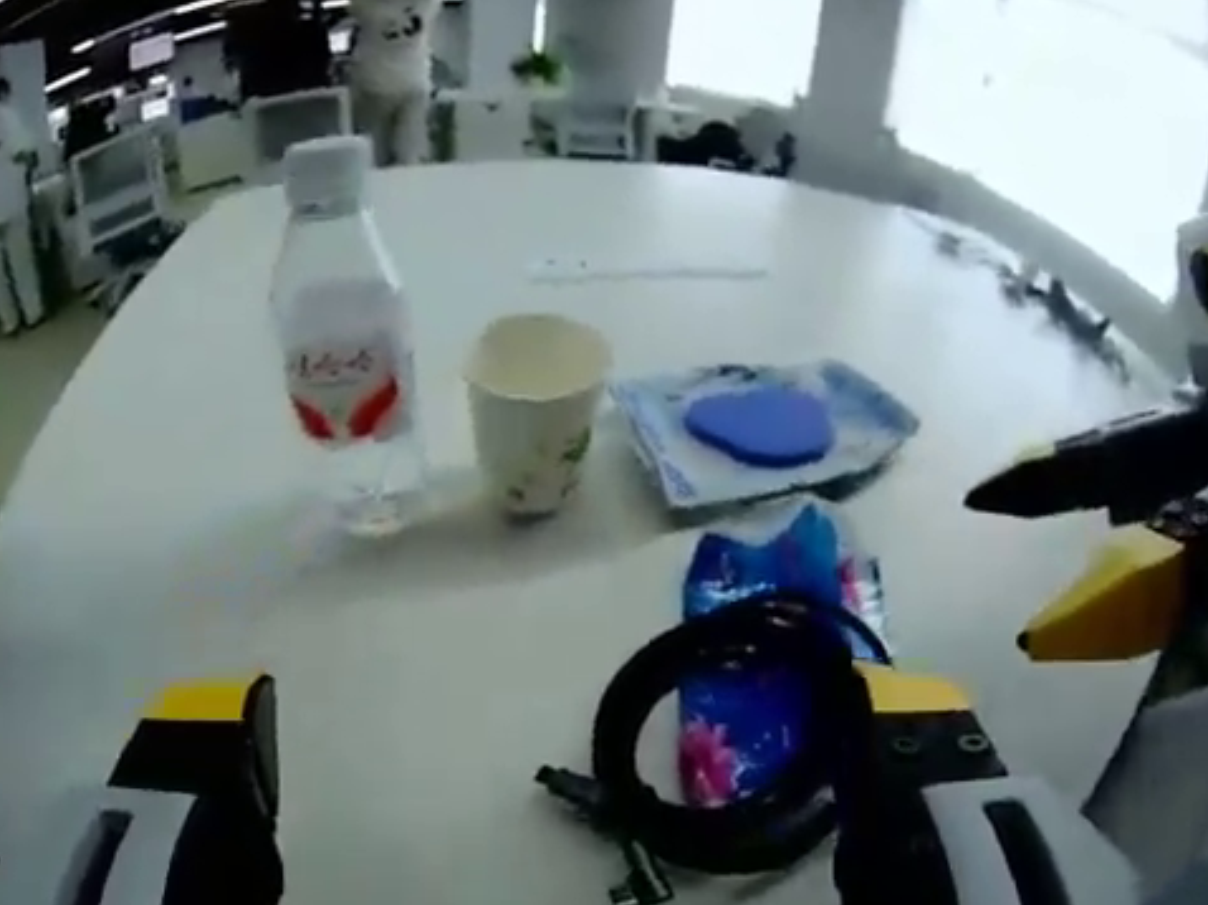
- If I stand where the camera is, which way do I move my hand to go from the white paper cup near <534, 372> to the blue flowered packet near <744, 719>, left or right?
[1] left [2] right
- 2
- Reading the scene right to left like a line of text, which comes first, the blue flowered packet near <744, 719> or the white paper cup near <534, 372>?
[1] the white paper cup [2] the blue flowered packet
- 2
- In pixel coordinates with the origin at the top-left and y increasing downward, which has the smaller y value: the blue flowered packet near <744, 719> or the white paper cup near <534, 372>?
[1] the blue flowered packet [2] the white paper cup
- 2
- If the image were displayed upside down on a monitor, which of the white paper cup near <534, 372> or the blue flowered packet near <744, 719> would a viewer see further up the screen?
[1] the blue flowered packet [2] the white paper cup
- 1
